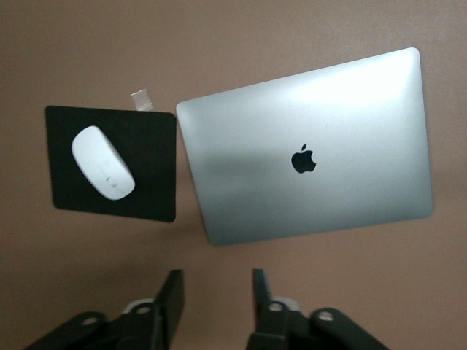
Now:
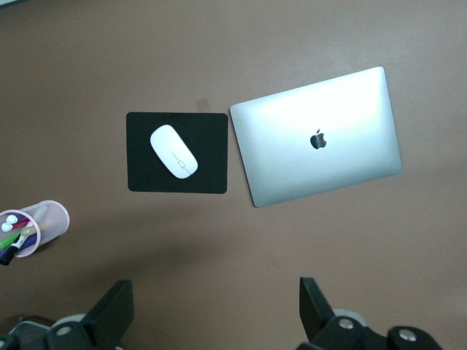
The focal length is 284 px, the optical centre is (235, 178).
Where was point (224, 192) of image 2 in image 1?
[172, 220]
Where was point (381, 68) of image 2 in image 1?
[416, 50]
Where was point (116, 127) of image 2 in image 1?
[33, 125]
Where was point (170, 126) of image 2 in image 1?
[98, 128]
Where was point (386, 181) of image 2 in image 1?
[405, 225]
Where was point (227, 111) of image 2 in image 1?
[174, 111]
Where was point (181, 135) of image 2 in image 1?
[114, 141]
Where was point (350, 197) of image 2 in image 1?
[348, 244]
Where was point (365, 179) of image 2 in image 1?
[372, 220]
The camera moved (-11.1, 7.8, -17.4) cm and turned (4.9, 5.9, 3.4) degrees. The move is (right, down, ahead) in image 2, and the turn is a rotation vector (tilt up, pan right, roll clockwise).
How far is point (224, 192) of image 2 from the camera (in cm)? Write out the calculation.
Same point in image 1: (172, 220)
Lens distortion: small
Without the rotation = (172, 220) rotated by (-4.9, -5.9, -3.4) degrees = (143, 252)
Disparity in x = 143 - 224 = -81 px
Pixels from centre = 143 - 235 = -92 px
Depth = (focal length · move right - pixels from centre · move ahead) / disparity = (284 · (-11.1) - (-92) · (-17.4)) / (-81) = (-3152.4 - 1600.8) / (-81) = -4753.2 / (-81) = 58.7 cm
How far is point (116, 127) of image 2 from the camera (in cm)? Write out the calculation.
Same point in image 1: (33, 125)
Lens distortion: small
Without the rotation = (33, 125) rotated by (-4.9, -5.9, -3.4) degrees = (-14, 160)
Disparity in x = -14 - 116 = -130 px
Pixels from centre = -14 - 235 = -249 px
Depth = (focal length · move right - pixels from centre · move ahead) / disparity = (284 · (-11.1) - (-249) · (-17.4)) / (-130) = (-3152.4 - 4332.6) / (-130) = -7485 / (-130) = 57.6 cm
